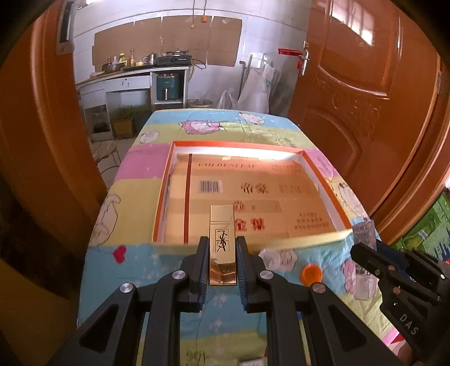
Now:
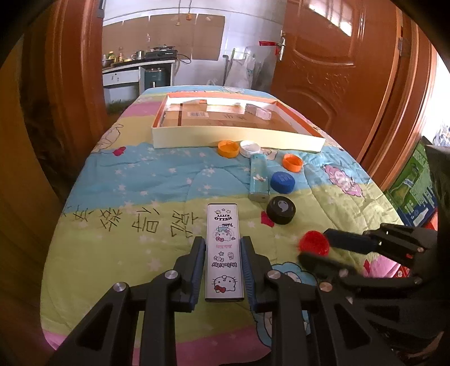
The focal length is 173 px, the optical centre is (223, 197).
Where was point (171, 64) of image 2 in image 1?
[185, 71]
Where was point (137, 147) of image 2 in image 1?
[140, 249]
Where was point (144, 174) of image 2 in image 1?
hidden
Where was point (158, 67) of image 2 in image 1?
[171, 73]
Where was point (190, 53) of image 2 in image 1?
[205, 58]
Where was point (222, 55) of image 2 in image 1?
[239, 61]
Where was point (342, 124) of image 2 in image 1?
[366, 163]
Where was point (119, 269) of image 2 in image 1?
out of view
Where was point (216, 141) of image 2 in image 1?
hidden
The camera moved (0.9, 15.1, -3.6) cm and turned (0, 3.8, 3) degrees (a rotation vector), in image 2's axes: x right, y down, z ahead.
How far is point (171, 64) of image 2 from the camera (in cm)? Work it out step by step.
In image 1: (185, 71)
Lens distortion: too large to triangulate
Estimated depth ≈ 122.2 cm
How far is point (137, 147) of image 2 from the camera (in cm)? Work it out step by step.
In image 1: (140, 249)
Lens distortion: too large to triangulate
Estimated depth ≈ 22.8 cm
